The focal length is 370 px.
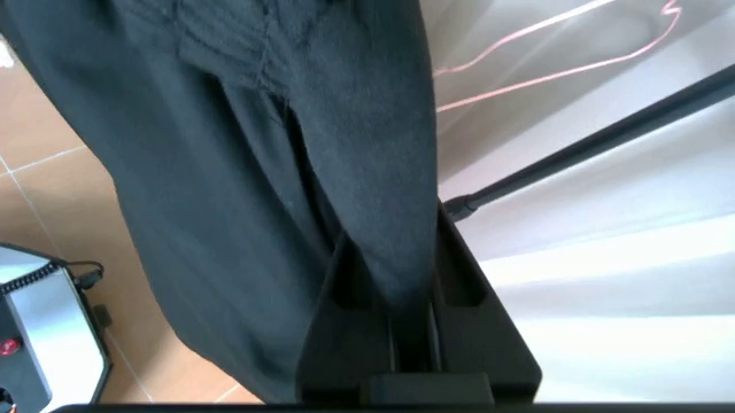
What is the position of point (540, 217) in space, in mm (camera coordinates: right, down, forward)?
(372, 17, 779)

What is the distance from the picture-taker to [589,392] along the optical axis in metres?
0.924

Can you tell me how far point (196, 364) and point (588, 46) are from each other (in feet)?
3.925

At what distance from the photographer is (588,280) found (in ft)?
2.480

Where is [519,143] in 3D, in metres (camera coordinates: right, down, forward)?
(0.298, -0.127, 0.709)

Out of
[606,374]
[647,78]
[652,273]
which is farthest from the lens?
[606,374]

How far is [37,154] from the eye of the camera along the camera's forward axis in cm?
104.1

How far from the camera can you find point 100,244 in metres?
1.045

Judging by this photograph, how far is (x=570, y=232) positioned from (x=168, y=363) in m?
1.086

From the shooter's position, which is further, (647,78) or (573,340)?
(573,340)

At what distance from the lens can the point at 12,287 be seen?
2.515 feet

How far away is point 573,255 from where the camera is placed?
29.56 inches

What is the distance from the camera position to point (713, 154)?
0.489 m

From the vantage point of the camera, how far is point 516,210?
2.760 feet

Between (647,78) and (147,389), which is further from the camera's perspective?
(147,389)

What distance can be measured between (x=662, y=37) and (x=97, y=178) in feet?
4.413

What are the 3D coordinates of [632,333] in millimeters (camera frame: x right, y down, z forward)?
(537, 250, 730)

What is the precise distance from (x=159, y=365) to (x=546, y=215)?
1.081 metres

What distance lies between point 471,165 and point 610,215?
288 millimetres

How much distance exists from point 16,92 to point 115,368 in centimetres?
85.6

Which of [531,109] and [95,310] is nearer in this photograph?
[531,109]

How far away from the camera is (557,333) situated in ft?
2.954

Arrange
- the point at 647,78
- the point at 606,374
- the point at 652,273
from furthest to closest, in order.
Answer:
1. the point at 606,374
2. the point at 652,273
3. the point at 647,78
